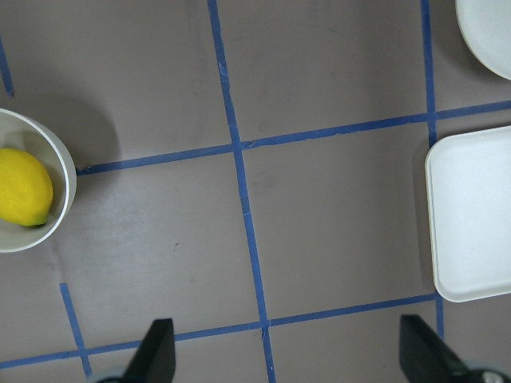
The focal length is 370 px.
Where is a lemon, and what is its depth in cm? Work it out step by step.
Position in the image: (25, 183)
Edge pixels: (26, 152), (26, 226)
Size in pixels = 226 - 152 = 74 px
True size ≈ 8.2 cm
Depth = focal length * true size / size in pixels = 370 * 8.2 / 74 = 41.0 cm
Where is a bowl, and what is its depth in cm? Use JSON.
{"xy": [24, 133], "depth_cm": 43.4}
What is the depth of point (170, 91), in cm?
42.8
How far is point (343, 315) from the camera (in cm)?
49.9
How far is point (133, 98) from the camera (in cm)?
42.8
